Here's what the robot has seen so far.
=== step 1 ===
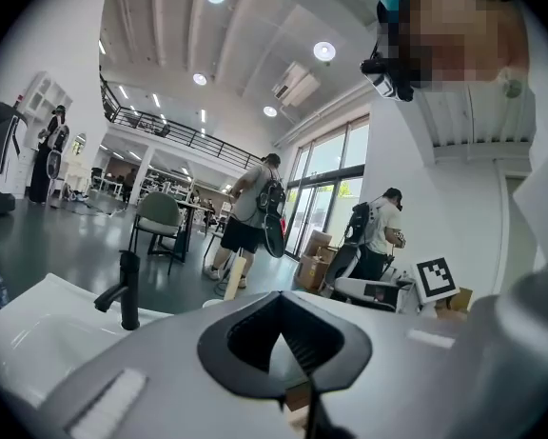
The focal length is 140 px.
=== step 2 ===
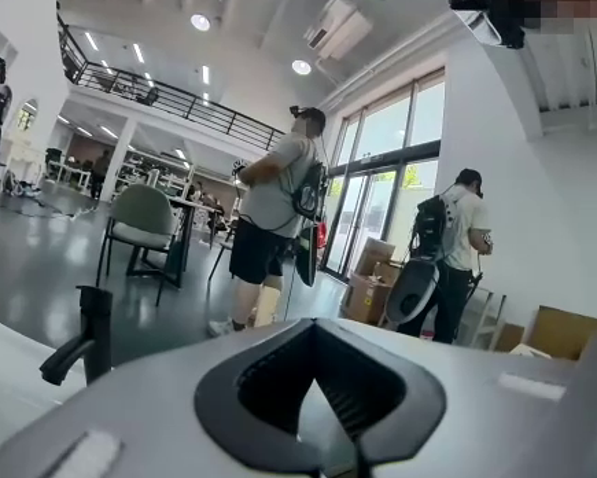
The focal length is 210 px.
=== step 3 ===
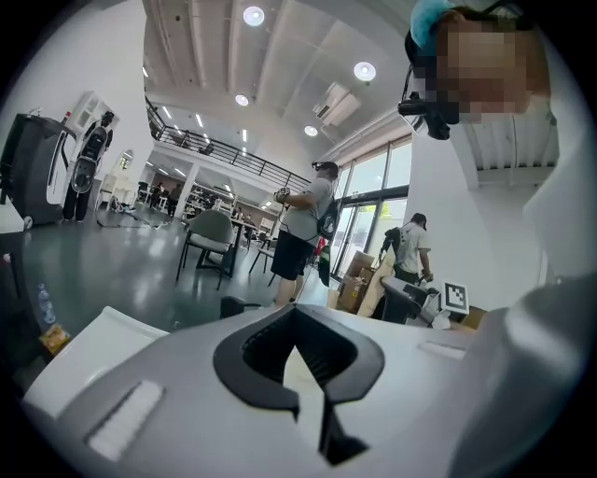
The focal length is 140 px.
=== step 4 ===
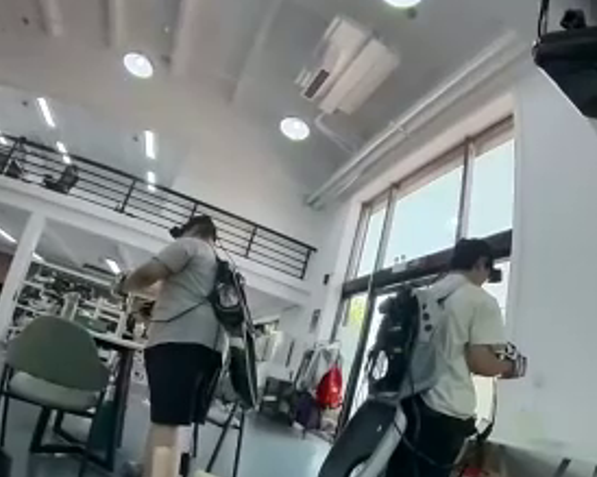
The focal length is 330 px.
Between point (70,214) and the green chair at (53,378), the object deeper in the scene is point (70,214).
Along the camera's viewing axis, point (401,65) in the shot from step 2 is 3.22 m out.
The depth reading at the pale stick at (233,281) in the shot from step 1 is 0.36 m.
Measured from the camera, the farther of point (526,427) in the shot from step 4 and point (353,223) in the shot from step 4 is point (353,223) in the shot from step 4.
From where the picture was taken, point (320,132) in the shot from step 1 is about 4.56 m away.
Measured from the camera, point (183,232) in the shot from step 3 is 3.05 m away.
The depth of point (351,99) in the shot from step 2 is 4.71 m.
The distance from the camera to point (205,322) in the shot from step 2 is 1.37 m.
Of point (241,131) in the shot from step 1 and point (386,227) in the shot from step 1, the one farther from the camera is point (241,131) in the shot from step 1.
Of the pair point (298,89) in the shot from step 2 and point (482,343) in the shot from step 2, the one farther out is point (298,89) in the shot from step 2.
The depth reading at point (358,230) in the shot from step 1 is 1.28 m.
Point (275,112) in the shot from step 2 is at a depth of 5.80 m.
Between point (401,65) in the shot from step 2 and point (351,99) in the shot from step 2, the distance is 1.69 m.
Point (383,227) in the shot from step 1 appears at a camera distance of 1.18 m.
